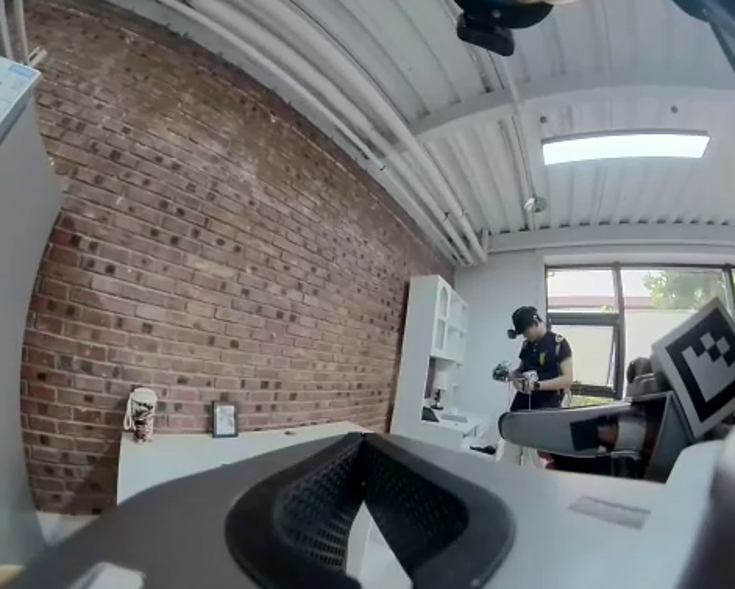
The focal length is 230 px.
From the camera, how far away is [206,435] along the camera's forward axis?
735 millimetres

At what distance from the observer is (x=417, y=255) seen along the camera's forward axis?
87.29 inches

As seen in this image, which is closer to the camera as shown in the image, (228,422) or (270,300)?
(228,422)

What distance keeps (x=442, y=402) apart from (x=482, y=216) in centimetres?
205.5

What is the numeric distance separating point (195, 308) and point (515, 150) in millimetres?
2297

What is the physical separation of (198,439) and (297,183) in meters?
1.283

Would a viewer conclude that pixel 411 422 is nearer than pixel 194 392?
No

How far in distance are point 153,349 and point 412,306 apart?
1.670 m

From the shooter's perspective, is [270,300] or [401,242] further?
[401,242]

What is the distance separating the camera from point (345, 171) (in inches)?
59.23

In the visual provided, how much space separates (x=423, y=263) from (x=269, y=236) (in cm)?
160.0

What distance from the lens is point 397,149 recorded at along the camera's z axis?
1.475 metres

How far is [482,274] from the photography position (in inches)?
108.16

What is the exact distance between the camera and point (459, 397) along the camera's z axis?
242.2 cm

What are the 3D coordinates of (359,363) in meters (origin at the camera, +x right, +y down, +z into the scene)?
(-0.050, 0.452, 1.513)

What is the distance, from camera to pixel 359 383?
1.502 meters

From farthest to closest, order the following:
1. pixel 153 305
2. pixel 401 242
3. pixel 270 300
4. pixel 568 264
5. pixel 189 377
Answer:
pixel 568 264 > pixel 401 242 > pixel 270 300 > pixel 189 377 > pixel 153 305

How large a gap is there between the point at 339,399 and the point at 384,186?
1.613 metres

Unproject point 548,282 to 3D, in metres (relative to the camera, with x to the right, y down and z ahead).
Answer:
(2.152, -0.198, 2.465)

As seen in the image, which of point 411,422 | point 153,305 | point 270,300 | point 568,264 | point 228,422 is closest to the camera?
point 153,305

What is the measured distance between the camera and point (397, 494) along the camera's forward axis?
7.2 cm

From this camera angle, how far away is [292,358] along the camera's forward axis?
1125 mm

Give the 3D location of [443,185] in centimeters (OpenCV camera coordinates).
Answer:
(56.1, -81.5, 166.7)
